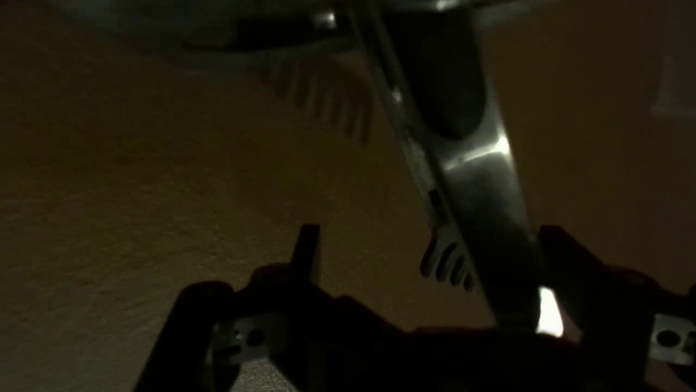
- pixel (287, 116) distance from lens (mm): 241
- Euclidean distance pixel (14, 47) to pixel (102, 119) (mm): 41
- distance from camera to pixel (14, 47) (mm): 167
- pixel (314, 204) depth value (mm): 259
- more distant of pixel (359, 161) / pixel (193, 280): pixel (359, 161)
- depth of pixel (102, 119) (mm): 187
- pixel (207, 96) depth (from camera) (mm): 213
